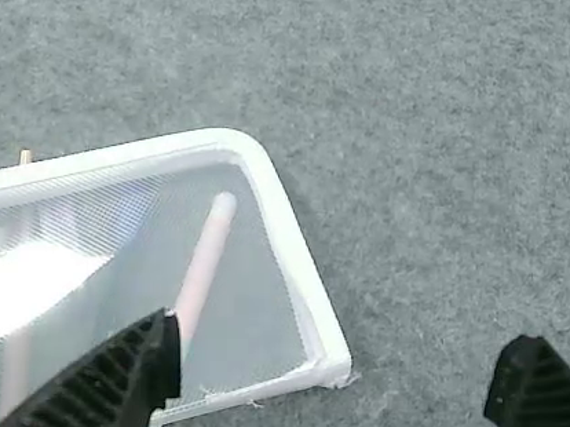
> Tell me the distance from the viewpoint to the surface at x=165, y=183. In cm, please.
27.6 centimetres
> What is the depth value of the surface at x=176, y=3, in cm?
34.2 centimetres
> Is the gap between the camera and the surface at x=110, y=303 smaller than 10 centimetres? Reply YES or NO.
NO
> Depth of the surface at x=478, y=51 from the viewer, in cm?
36.0 centimetres
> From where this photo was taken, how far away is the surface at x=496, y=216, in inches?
12.7 inches
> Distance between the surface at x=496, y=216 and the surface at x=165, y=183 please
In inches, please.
6.5 inches
